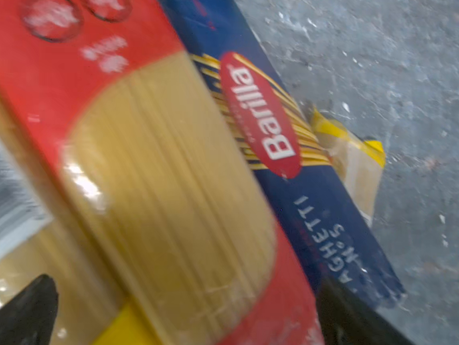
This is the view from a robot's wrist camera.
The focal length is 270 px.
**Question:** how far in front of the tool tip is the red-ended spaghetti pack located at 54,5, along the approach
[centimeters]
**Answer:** Approximately 5.6 cm.

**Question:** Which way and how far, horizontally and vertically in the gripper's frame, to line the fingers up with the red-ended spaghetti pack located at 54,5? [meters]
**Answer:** You'd move 0.056 m left and 0.082 m up.

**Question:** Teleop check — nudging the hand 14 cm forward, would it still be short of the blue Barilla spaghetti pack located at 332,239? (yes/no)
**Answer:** No.

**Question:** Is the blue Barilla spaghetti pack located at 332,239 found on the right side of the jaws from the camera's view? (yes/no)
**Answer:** Yes.

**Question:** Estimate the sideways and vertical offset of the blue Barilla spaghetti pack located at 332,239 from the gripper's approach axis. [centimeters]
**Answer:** Move 8.6 cm right and 4.0 cm down.

